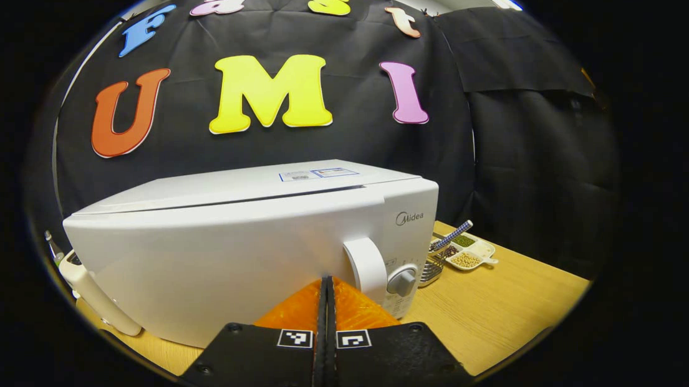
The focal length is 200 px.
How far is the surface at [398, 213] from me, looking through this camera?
Roughly 15 cm.
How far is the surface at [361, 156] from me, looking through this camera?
Roughly 60 cm.
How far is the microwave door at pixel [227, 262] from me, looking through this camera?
Roughly 11 cm.
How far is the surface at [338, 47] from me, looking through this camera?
Roughly 51 cm.
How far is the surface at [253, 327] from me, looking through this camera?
Roughly 6 cm.
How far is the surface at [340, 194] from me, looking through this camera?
Roughly 14 cm.
